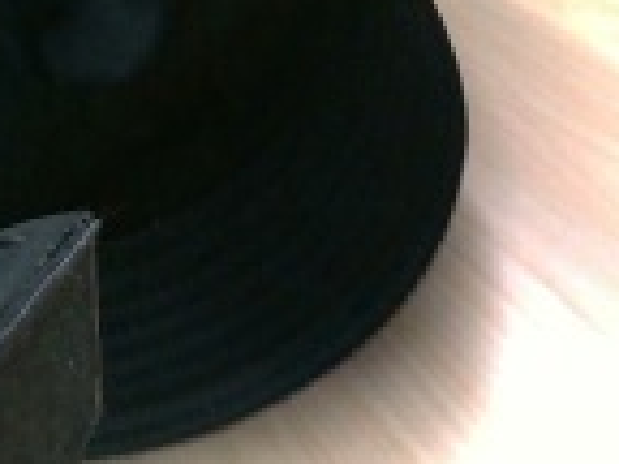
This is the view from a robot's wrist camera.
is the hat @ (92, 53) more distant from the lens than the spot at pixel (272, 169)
No.
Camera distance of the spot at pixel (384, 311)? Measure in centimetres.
Roughly 28.3 centimetres.
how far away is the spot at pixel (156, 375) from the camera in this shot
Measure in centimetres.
Around 26.6 centimetres.
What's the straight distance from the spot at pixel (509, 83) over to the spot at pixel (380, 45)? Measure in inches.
roughly 5.7 inches
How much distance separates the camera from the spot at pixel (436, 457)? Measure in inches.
Around 12.2 inches.
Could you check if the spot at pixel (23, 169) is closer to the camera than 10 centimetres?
No.
